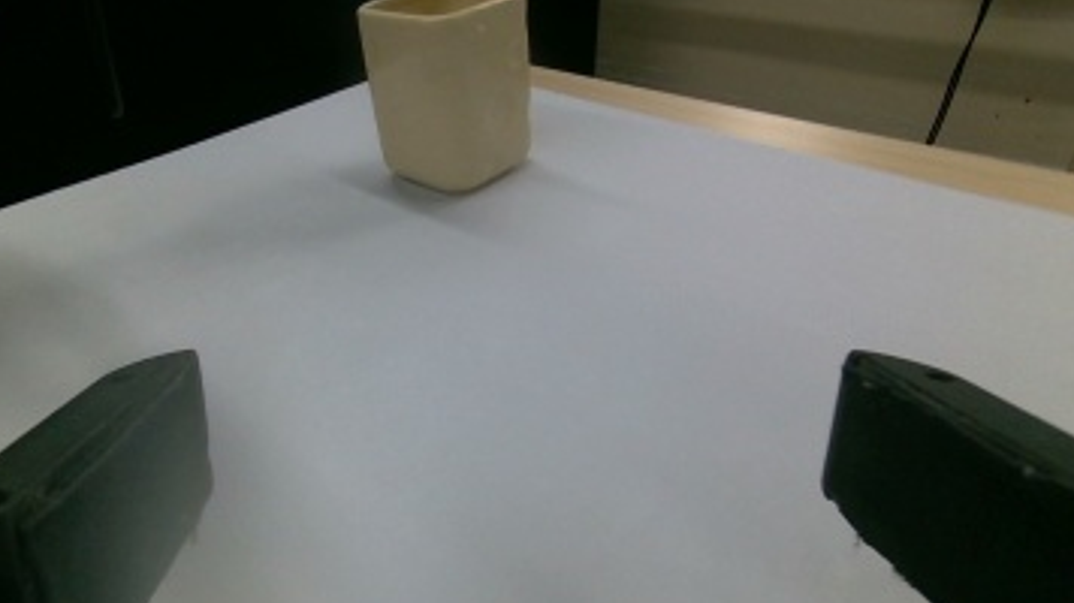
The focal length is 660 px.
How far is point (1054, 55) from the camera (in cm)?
110.3
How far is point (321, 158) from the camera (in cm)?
50.0
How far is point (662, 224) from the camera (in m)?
0.367
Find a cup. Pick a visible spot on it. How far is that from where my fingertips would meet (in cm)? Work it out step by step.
Where the fingertips would meet: pixel (508, 368), depth ≈ 11.2 cm
Cup: pixel (441, 31), depth ≈ 35.7 cm
Ahead = object depth − fingertip depth = 35.7 − 11.2 = 24.5 cm
Right of the fingertips ≈ -1.7 cm
Down from the fingertips ≈ -16.9 cm
Distance = √(ahead² + right² + down²) = √(24.5² + (-1.7)² + (-16.9)²) = 29.8 cm
